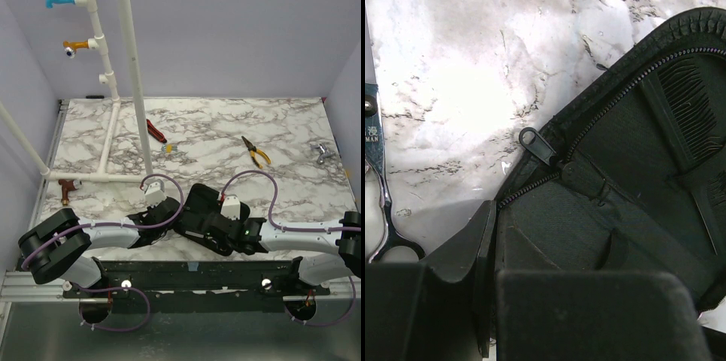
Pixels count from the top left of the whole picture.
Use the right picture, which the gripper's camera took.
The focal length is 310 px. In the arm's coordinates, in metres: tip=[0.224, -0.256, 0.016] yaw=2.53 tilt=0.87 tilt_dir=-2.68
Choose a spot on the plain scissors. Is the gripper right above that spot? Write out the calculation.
Plain scissors: at (366, 131)
Where the gripper would land: (490, 212)
Gap right in the picture ~ -0.054 m
Gap up in the picture ~ 0.039 m
Picture right, in the arm's axes = (cos(yaw), sin(yaw)) = (cos(2.53), sin(2.53)) = (-0.819, 0.574)
Picture up, in the arm's axes = (-sin(yaw), cos(yaw)) = (-0.574, -0.819)
Move = gap right * picture right + gap up * picture up = -0.054 * (-0.819, 0.574) + 0.039 * (-0.574, -0.819) = (0.022, -0.063) m
Goal = tip + move = (0.224, -0.256) + (0.022, -0.063) = (0.246, -0.319) m
Distance to move = sqrt(0.022**2 + (-0.063)**2) = 0.067 m
Lined up (within 0.02 m)? 0.067 >= 0.02, so no
